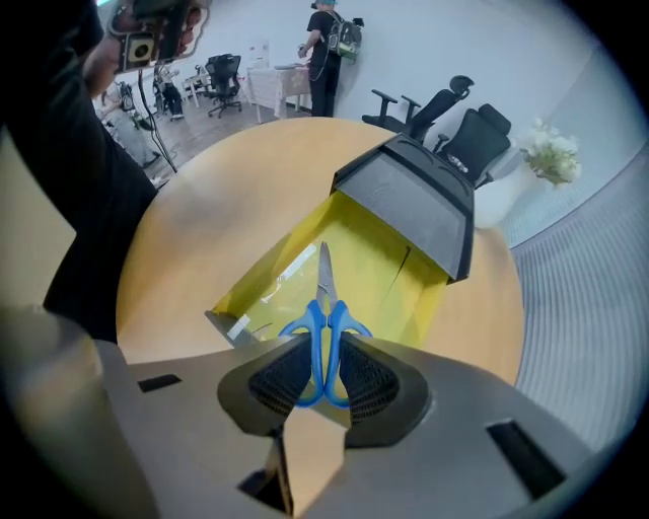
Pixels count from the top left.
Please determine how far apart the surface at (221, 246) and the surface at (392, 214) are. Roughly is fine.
About 234 millimetres.
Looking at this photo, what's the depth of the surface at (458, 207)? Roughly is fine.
I'd estimate 207 millimetres.
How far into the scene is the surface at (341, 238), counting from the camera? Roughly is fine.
Around 213 millimetres.
